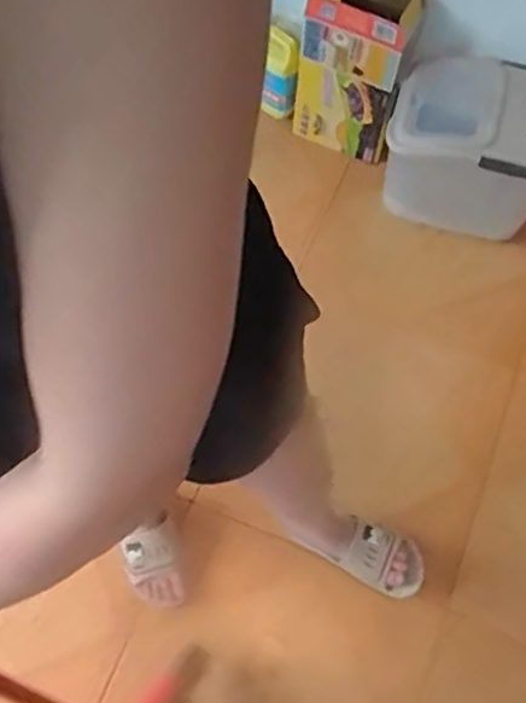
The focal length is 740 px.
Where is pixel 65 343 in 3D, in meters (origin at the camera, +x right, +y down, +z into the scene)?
(-0.072, -0.003, 0.277)

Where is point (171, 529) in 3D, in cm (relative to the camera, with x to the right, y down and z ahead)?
(-15.5, 30.5, 128.5)

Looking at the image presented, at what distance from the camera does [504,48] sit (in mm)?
1297

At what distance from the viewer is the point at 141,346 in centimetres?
28.2

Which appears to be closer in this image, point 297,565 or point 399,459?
point 297,565

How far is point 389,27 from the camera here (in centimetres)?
127.9

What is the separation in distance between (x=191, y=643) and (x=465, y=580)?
0.52m

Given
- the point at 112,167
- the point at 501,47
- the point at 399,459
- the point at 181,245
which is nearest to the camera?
the point at 112,167

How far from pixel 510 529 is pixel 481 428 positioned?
206 millimetres

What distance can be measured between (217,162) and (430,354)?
4.564 feet

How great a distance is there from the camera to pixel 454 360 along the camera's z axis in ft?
5.06

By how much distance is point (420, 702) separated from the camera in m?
1.27

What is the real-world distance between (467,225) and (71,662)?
43.03 inches

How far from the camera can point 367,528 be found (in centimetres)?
121.0

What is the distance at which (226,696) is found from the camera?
125.7cm

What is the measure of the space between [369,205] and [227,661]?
93.6cm

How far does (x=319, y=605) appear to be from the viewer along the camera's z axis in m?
1.32

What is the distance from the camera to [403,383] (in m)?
1.53

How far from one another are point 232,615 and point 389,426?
0.48m

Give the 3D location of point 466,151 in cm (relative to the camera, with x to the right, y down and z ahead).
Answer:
(36.8, -36.1, 132.0)

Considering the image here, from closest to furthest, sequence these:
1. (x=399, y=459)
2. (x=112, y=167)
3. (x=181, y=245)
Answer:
1. (x=112, y=167)
2. (x=181, y=245)
3. (x=399, y=459)

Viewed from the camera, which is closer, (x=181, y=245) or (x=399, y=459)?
(x=181, y=245)
